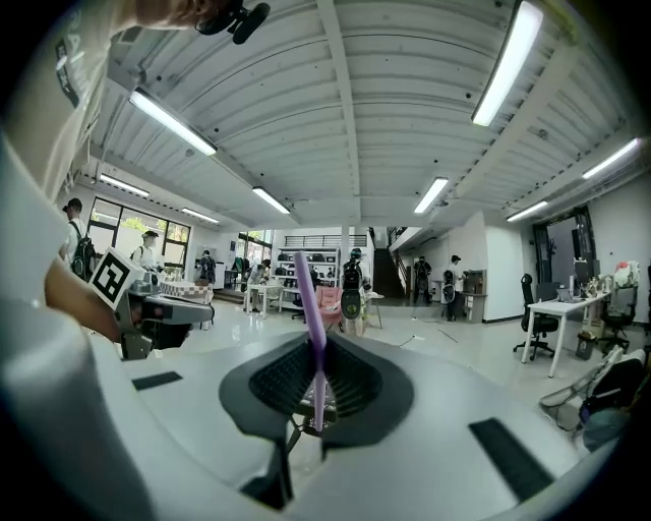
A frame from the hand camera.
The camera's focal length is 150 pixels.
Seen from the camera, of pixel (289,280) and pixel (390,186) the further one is pixel (289,280).
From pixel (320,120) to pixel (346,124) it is thirty-one centimetres.
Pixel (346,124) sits one hundred thirty-eight centimetres from the camera.
